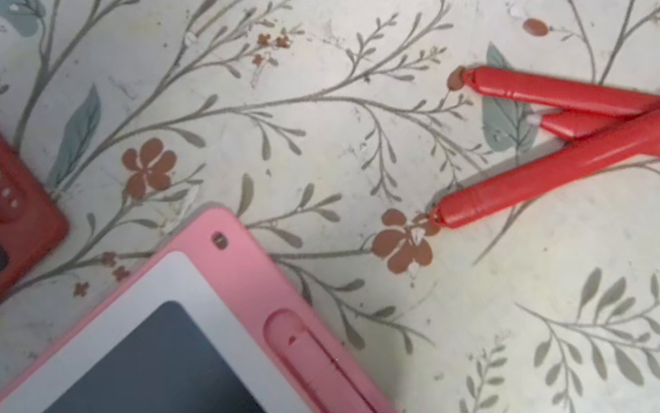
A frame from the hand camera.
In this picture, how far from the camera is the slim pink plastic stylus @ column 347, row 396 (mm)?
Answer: 130 millimeters, roughly.
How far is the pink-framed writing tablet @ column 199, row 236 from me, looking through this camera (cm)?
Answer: Somewhere near 13.5 centimeters.
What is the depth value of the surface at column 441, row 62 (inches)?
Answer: Approximately 5.7 inches.
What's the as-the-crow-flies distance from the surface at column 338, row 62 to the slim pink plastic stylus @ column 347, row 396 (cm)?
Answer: roughly 8.9 centimeters
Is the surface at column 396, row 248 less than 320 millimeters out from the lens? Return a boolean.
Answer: True
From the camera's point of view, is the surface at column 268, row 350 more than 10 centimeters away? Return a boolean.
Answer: True
